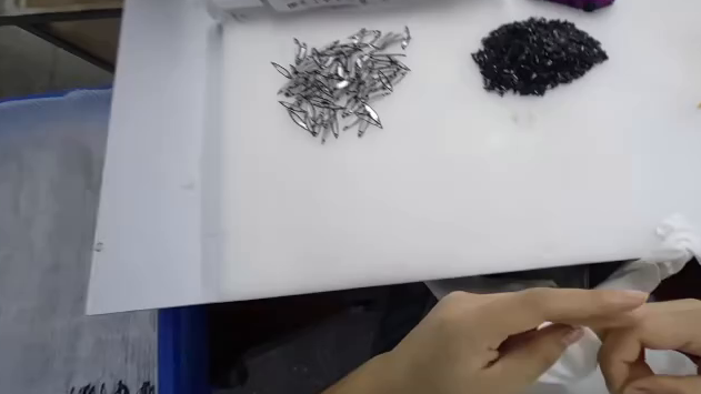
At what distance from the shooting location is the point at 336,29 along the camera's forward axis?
11.74 inches

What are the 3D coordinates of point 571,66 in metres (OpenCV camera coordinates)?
(0.154, -0.126, 0.217)

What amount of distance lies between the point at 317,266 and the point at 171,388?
0.283 meters

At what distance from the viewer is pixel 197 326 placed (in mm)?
465

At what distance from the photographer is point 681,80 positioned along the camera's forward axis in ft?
0.634

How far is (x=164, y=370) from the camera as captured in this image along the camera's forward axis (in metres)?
0.414

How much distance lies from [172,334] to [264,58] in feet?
1.178

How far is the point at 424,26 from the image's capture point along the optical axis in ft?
0.896

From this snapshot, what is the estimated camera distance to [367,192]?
0.248m

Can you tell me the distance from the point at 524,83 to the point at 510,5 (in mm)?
98

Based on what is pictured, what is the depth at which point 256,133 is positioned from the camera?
29.2 centimetres

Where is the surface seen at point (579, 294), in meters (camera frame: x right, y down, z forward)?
(0.089, 0.052, 0.119)

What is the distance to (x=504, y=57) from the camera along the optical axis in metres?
0.234

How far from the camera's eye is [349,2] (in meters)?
0.293

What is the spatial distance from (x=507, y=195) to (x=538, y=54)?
0.137 meters

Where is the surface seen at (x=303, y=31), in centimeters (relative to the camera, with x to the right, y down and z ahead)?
(-3.2, -17.5, 30.7)
